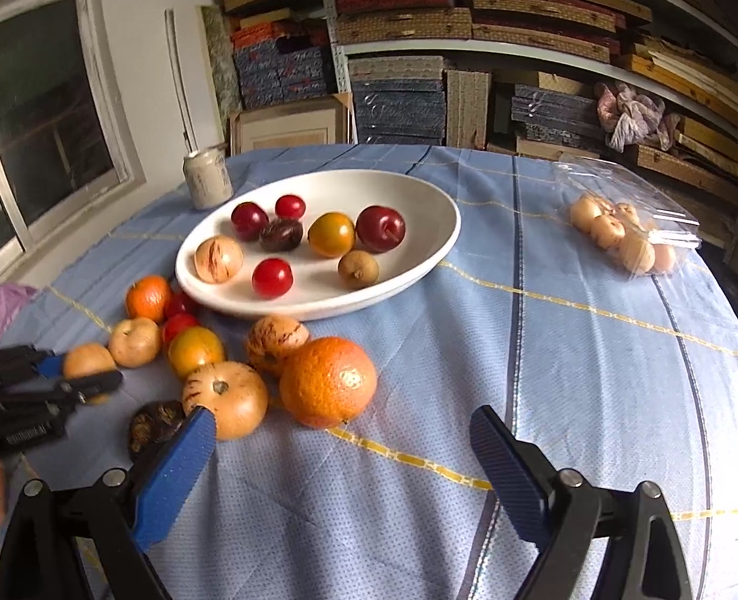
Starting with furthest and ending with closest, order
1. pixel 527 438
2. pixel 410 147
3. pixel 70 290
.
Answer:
pixel 410 147 > pixel 70 290 > pixel 527 438

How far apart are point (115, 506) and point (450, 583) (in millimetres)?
130

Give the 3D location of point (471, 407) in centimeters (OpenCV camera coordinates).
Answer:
(5.8, 5.8, 16.7)

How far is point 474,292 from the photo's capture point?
24.4 centimetres

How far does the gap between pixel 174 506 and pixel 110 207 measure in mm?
1399

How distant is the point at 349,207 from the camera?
0.36 m

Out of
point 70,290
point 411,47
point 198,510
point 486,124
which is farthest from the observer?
point 486,124

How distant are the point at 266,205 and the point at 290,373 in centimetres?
27.4

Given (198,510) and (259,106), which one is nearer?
(198,510)

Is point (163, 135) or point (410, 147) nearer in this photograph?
point (410, 147)

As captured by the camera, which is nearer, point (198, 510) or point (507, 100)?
point (198, 510)

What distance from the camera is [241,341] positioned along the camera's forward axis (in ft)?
0.72

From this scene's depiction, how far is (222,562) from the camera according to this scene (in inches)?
4.12

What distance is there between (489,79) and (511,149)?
0.31 meters

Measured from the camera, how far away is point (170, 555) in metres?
0.10

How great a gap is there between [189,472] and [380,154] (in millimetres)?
605

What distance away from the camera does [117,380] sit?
0.17m

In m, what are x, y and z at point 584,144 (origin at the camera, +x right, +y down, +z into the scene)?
(0.852, -0.612, 0.961)

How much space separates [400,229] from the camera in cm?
26.4

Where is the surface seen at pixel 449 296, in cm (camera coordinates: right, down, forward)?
(6.0, -0.3, 23.9)

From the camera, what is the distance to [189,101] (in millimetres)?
1190

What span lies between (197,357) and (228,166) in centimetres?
62.6

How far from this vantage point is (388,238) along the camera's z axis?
262 millimetres
